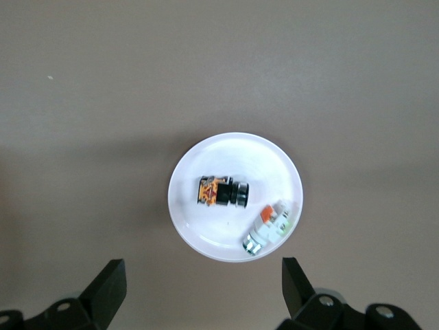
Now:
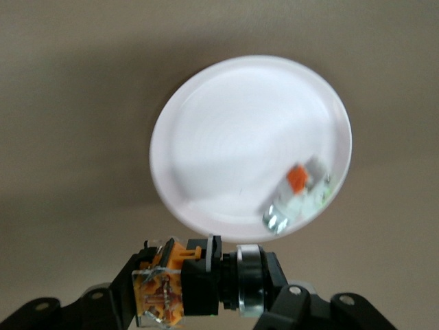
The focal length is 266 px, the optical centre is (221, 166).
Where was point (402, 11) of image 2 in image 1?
[327, 113]
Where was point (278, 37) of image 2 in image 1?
[254, 123]
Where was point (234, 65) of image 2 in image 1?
[226, 137]
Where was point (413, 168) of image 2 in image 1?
[352, 215]
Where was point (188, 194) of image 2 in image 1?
[190, 223]
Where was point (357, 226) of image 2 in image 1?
[317, 260]
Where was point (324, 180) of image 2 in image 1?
[283, 212]
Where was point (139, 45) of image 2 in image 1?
[170, 121]
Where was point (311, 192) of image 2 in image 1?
[274, 222]
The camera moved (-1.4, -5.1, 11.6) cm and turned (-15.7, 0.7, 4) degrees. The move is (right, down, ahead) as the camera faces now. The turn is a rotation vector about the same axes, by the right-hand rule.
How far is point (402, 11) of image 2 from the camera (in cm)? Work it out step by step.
In image 1: (327, 113)
Lens distortion: small
Without the rotation = (327, 113) rotated by (15.7, -0.7, -4) degrees = (327, 23)
Shift in x = 327 - 402 = -75 px
Pixels from centre = 327 - 221 = 106 px
Depth = (focal length * move right - pixels from centre * move ahead) / shift = (266 * (-1.4) - 106 * 11.6) / (-75) = (-372.4 - 1229.6) / (-75) = -1602 / (-75) = 21.4 cm
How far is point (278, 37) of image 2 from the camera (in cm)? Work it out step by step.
In image 1: (254, 123)
Lens distortion: small
Without the rotation = (254, 123) rotated by (15.7, -0.7, -4) degrees = (247, 40)
Shift in x = 247 - 278 = -31 px
Pixels from centre = 247 - 221 = 26 px
Depth = (focal length * move right - pixels from centre * move ahead) / shift = (266 * (-1.4) - 26 * 11.6) / (-31) = (-372.4 - 301.6) / (-31) = -674 / (-31) = 21.7 cm
